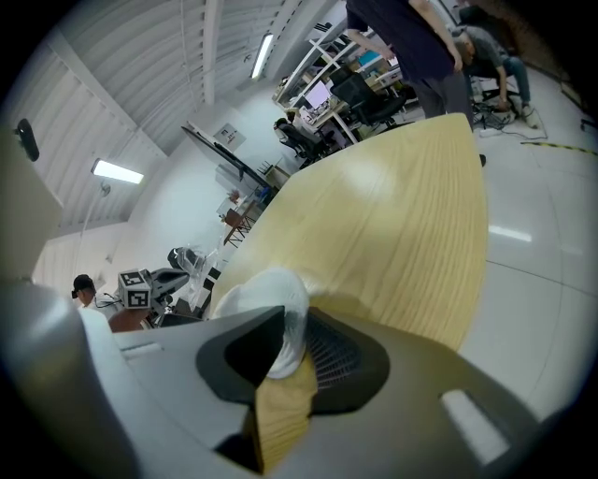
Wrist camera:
Prompt: Depth-wise, which is further back, the spot at [197, 175] or the spot at [323, 281]?
Response: It would be the spot at [197, 175].

Prompt: How far back from the lens is the spot at [279, 144]? I need it in m. Roughly is fine.
Response: 3.2 m, roughly.

Prompt: Estimate how far from the lens the spot at [260, 249] is. I need it in m. Roughly is fine.
Response: Roughly 0.4 m.

Prompt: Check whether the distance from the camera to the spot at [356, 145] exceeds 0.2 m. Answer yes or no.
Response: yes

Prompt: How far does the spot at [356, 145] sit from the spot at [279, 144]? I need it in m. Roughly is fine.
Response: My estimate is 3.6 m.

Prompt: distance from camera to the spot at [221, 166]? I need it in m. Roughly is fine.
Response: That's 2.2 m.

Prompt: what's the real distance the spot at [221, 166] to the spot at [191, 185]
I need it in m. Roughly is fine.
Response: Best guess: 1.1 m.

